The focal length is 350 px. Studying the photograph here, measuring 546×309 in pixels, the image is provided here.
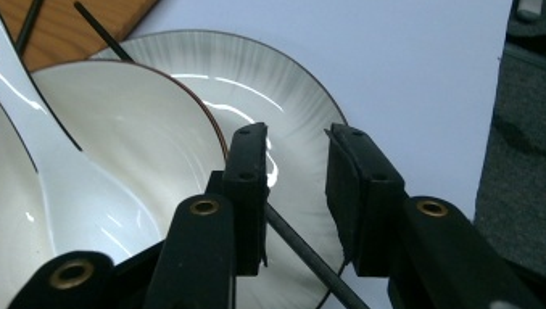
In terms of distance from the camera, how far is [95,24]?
0.751ft

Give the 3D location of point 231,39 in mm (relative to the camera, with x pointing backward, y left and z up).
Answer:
(-202, 24, 67)

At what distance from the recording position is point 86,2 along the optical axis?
248 millimetres

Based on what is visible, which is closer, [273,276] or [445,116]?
[273,276]

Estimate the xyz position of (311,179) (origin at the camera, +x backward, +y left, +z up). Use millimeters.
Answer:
(-182, -20, -13)

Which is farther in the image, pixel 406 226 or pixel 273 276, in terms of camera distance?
pixel 273 276

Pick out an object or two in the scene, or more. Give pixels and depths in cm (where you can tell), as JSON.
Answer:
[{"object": "plate", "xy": [305, 108], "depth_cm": 19.1}, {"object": "chopstick", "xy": [313, 261]}]

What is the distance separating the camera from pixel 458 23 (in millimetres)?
249

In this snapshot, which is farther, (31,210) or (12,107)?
(31,210)

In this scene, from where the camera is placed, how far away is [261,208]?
80mm

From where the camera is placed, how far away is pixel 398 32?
0.24 meters

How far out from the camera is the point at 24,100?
0.13 m

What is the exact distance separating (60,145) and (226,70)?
4.01 inches

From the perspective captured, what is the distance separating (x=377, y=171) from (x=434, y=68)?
0.601ft

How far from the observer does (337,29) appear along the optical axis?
0.802 feet

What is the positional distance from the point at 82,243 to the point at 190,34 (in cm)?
12.6

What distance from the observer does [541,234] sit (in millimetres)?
804

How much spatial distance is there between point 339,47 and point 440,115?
0.08 m
